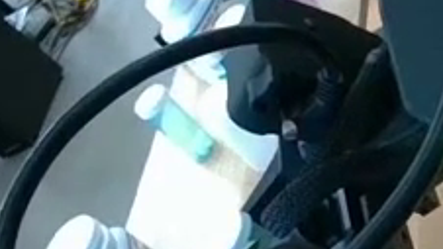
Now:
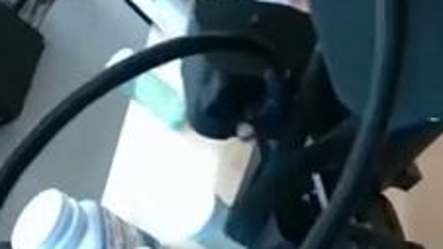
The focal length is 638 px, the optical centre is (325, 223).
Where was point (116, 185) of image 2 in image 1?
[139, 213]
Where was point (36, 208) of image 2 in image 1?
[69, 232]
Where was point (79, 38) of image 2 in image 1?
[98, 71]
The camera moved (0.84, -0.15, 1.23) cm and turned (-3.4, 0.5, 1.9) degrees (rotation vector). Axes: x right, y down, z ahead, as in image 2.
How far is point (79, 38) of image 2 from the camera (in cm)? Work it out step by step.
Match in image 1: (98, 71)
Lens distortion: small
Corrected for the turn = (98, 71) rotated by (3.4, -0.5, -1.9) degrees = (82, 38)
Disparity in x = 82 − 79 = 3 px, too small to triangulate
Depth ≈ 318.3 cm
